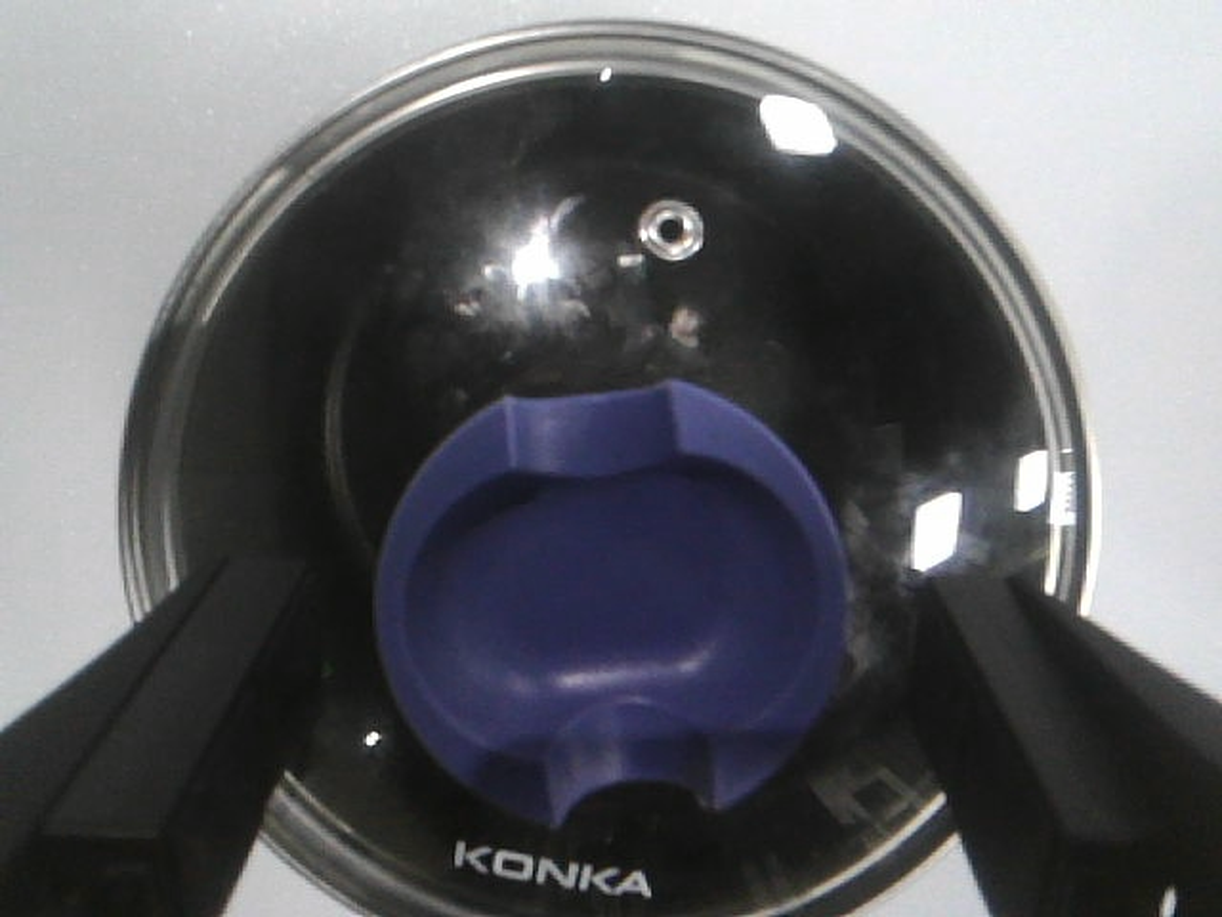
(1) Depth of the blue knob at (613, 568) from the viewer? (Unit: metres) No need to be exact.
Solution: 0.12 metres
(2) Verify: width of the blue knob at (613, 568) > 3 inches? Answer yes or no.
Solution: no
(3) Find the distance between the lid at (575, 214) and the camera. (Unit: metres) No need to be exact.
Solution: 0.15 metres
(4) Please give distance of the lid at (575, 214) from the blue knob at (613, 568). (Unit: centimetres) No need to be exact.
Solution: 6 centimetres
